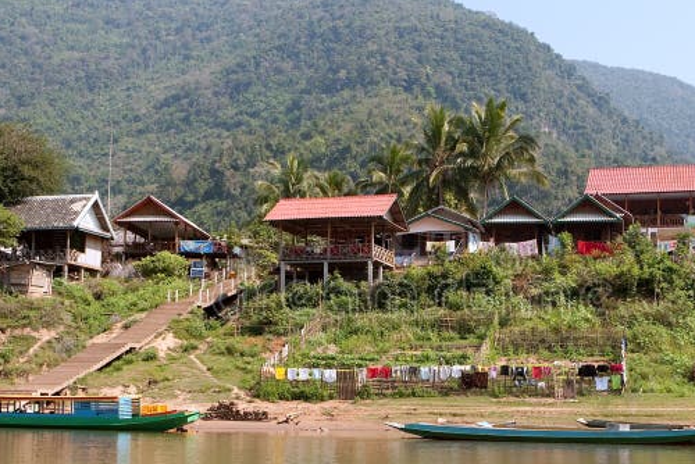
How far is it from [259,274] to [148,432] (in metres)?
25.0

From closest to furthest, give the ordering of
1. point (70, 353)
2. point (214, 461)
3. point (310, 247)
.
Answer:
point (214, 461), point (70, 353), point (310, 247)

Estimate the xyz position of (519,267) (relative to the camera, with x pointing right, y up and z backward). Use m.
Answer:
(9.13, -1.88, -54.33)

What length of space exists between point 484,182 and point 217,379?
27.5 m

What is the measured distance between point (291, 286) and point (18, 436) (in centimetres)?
2165

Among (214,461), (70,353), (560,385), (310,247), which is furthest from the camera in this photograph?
(310,247)

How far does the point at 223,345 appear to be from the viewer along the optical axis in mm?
48125

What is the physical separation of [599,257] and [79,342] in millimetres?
27105

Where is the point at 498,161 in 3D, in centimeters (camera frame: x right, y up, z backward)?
(943, 439, -6420)

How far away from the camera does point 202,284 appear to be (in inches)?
2303

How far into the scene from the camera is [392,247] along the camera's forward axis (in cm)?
6214

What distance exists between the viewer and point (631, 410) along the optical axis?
36049 millimetres

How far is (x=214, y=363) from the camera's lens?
45880 mm

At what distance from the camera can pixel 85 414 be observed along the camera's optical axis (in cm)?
3735

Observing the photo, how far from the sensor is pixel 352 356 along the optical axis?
43900 mm

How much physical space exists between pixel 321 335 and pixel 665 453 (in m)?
20.6

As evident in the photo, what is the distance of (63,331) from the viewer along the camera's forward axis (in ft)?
166

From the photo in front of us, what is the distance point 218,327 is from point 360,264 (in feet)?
30.7

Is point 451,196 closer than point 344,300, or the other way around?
point 344,300

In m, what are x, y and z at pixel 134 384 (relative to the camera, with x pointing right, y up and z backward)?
(-8.79, -6.30, -43.06)

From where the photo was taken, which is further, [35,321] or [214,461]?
[35,321]

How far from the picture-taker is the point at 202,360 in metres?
46.4

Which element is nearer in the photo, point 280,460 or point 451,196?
point 280,460
